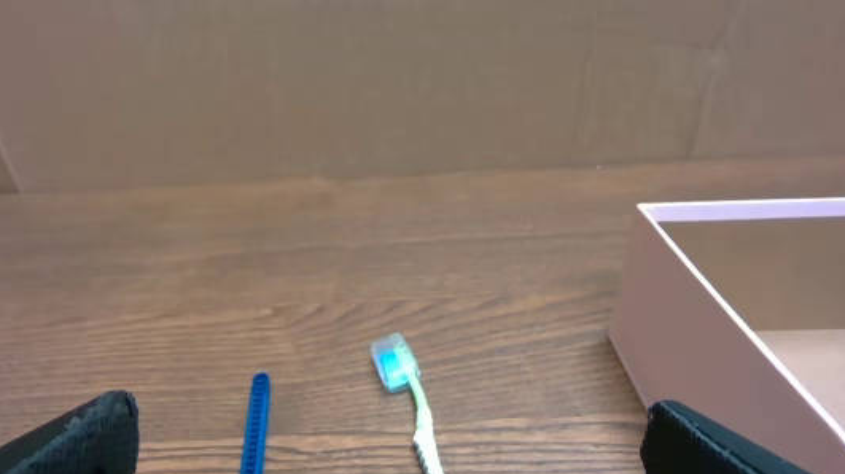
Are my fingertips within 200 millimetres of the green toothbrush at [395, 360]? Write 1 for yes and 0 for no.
0
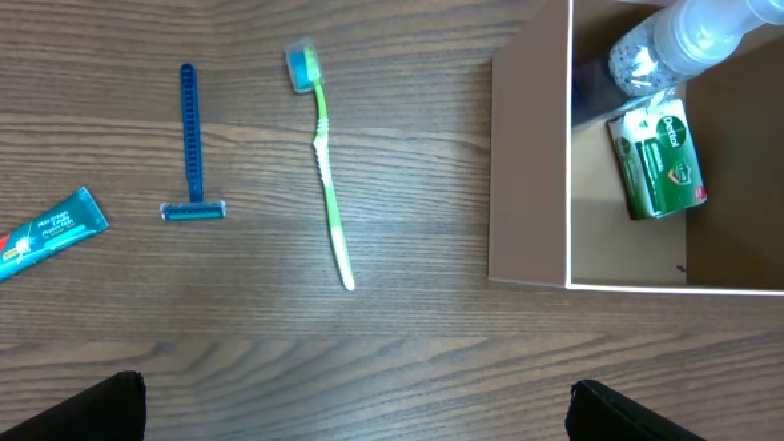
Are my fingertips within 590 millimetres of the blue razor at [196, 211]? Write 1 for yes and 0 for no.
1
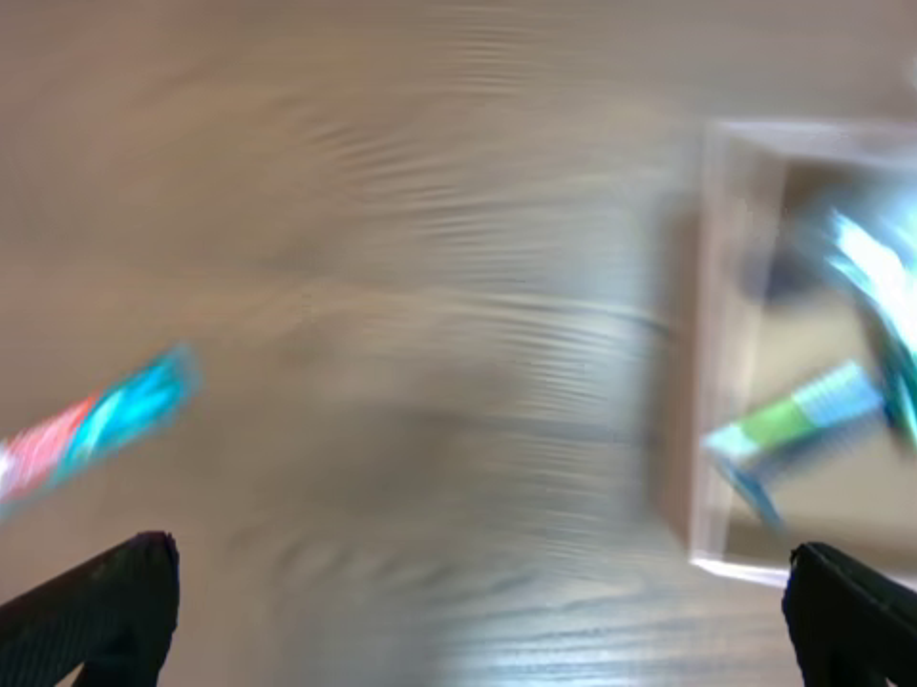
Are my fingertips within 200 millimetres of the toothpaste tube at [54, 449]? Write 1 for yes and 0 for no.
0
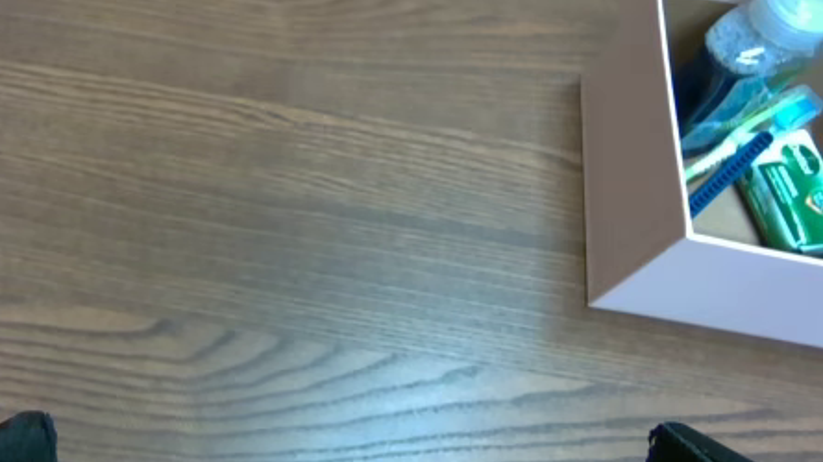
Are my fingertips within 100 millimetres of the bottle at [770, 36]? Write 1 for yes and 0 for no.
0
